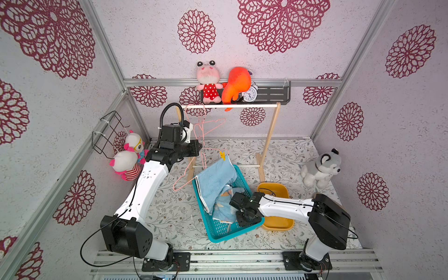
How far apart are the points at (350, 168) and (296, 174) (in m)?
0.268
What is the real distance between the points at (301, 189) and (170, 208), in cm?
73.4
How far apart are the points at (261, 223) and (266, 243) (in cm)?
11.4
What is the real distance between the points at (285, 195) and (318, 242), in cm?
36.6
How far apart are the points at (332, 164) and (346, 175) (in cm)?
19.1
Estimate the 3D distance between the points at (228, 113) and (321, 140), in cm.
67.3
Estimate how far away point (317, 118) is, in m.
1.158
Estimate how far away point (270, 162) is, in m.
1.116
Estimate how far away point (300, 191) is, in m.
0.982
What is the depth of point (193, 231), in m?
0.841
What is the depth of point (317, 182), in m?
0.998
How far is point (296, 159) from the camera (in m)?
1.129
